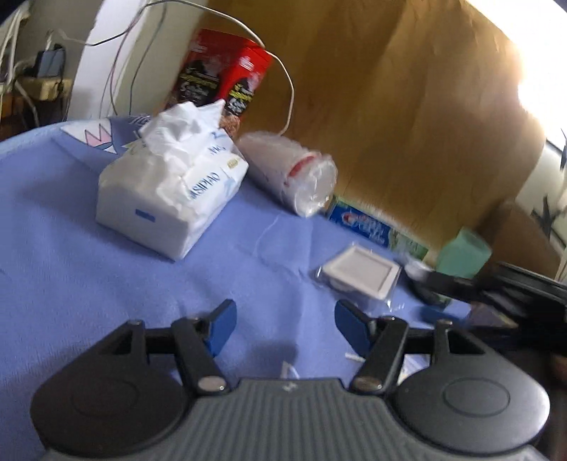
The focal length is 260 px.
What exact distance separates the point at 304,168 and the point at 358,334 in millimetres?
260

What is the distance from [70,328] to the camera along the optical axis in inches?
3.92

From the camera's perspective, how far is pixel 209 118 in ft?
0.756

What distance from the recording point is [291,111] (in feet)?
1.478

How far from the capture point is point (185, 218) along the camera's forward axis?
6.60 inches

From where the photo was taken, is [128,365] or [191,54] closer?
[128,365]

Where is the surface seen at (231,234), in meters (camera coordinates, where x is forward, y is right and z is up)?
(0.244, -0.054, 0.006)

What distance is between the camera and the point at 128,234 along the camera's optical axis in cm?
17.2

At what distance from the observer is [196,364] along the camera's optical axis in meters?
0.066

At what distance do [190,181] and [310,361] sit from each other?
155 mm

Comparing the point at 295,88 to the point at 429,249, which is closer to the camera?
the point at 295,88

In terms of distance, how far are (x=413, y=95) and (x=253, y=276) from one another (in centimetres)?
43.6

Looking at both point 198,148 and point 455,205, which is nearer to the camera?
point 198,148

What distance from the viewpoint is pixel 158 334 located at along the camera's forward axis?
0.085 m

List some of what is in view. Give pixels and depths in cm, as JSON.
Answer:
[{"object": "tissue pack", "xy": [170, 199], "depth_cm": 16.3}, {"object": "tabletop", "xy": [89, 284], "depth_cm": 12.7}]

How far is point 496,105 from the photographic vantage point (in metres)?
0.352

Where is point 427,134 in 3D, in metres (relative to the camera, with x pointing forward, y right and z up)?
(0.421, 0.262, 0.203)

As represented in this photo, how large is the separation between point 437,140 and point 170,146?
469 mm
